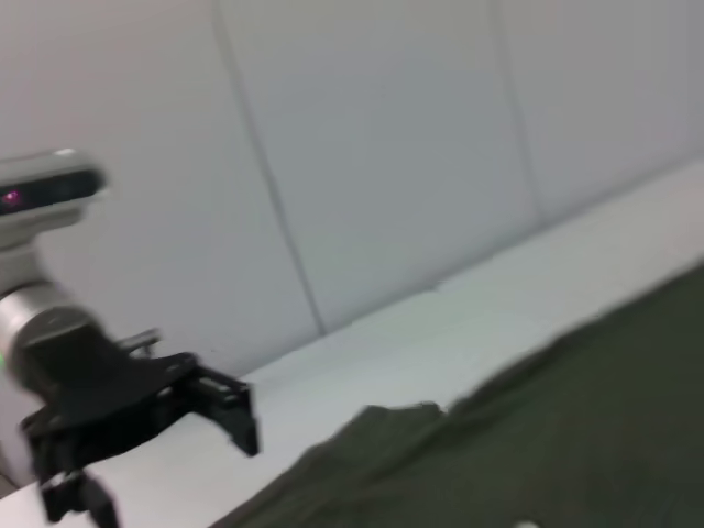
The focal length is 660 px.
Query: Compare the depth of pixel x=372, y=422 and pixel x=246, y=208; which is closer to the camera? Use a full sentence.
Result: For pixel x=372, y=422 versus pixel x=246, y=208, closer to the camera is pixel x=372, y=422.
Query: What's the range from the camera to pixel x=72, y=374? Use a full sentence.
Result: As far as I can tell, pixel x=72, y=374 is 394 millimeters from the camera.
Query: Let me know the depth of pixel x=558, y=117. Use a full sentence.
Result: Seen from the camera, pixel x=558, y=117 lies at a depth of 1018 millimeters.
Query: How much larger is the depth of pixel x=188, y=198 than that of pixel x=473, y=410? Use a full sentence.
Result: The depth of pixel x=188, y=198 exceeds that of pixel x=473, y=410 by 241 millimeters.
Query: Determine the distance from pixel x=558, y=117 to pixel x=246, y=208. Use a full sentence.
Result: Measured point to point, pixel x=558, y=117 and pixel x=246, y=208 are 503 millimeters apart.
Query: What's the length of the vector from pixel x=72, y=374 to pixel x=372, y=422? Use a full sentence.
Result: The actual distance between pixel x=72, y=374 and pixel x=372, y=422 is close to 292 millimeters.
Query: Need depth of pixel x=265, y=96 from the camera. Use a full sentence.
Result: The range from the camera to pixel x=265, y=96 is 826 millimeters.
